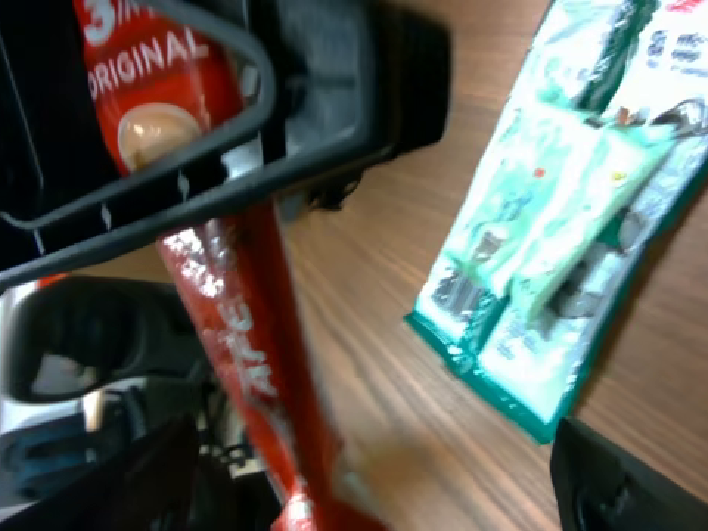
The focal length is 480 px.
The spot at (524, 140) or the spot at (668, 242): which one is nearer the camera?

spot at (668, 242)

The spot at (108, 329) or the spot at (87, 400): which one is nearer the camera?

spot at (108, 329)

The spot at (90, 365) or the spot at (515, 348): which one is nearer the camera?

spot at (515, 348)

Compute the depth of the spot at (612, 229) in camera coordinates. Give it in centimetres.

24.4

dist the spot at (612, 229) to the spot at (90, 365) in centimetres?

160.3

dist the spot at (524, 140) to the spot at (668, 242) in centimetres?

9.5

